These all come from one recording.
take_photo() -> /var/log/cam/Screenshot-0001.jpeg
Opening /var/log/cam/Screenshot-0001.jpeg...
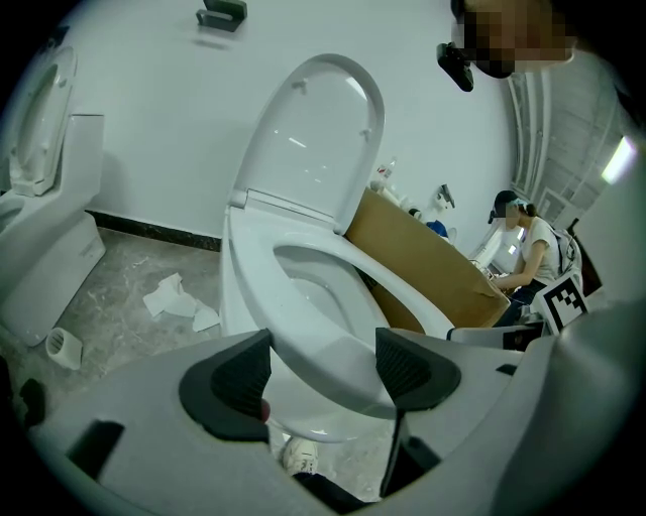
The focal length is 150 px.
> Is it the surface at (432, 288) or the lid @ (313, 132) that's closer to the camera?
the surface at (432, 288)
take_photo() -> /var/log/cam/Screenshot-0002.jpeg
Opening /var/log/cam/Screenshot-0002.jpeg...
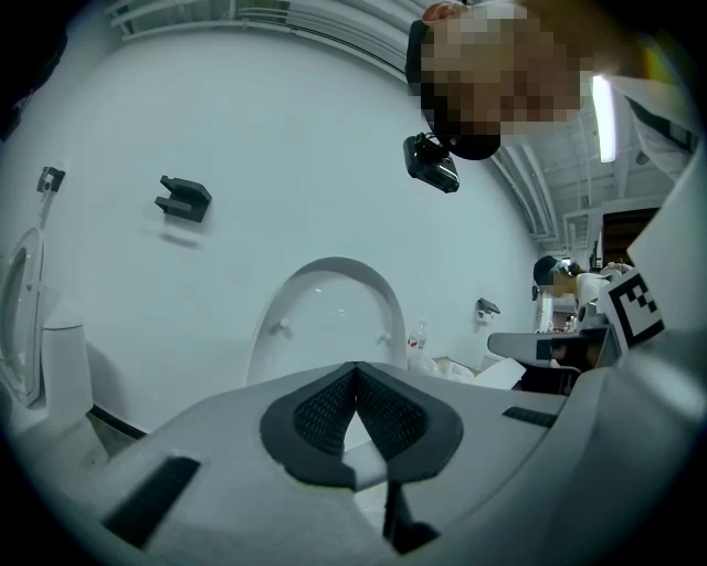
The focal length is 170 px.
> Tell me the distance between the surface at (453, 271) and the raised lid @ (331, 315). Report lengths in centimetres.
around 84.1 cm
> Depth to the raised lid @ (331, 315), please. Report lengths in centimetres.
around 36.0 cm
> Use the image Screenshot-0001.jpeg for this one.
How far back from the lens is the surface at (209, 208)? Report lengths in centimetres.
around 62.0 cm
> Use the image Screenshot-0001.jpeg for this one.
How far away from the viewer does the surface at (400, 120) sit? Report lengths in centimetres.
around 59.8 cm
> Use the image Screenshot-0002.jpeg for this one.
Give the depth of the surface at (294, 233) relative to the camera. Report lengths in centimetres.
around 55.3 cm
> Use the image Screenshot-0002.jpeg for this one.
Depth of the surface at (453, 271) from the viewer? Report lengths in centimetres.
around 89.4 cm
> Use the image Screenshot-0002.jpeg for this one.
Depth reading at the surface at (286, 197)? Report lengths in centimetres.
around 54.1 cm
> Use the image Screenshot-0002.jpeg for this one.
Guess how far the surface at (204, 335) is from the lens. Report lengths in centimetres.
around 42.4 cm
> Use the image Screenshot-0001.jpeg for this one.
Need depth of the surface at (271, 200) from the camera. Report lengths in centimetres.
around 39.4 cm
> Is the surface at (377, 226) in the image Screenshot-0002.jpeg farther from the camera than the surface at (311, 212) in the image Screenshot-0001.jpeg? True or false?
true
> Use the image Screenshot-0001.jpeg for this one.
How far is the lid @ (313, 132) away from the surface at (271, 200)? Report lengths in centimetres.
around 23.0 cm
